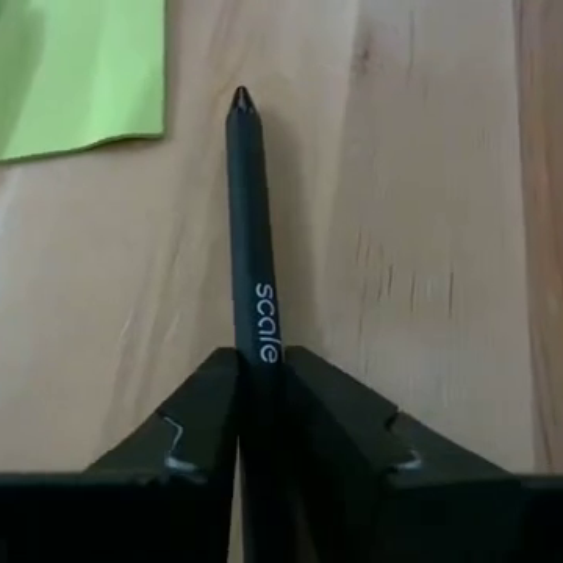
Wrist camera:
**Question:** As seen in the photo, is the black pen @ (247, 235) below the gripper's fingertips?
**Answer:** No.

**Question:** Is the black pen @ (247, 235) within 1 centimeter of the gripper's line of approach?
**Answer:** no

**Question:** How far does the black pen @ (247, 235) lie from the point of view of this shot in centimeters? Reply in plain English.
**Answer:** The range from the camera to the black pen @ (247, 235) is 10.7 centimeters.

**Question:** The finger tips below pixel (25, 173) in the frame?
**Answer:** Yes.

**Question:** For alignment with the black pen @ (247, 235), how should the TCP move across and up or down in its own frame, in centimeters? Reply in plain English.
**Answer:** To center the black pen @ (247, 235) on the tool axis, the gripper moves 0.5 centimeters to the left and 2.9 centimeters up.

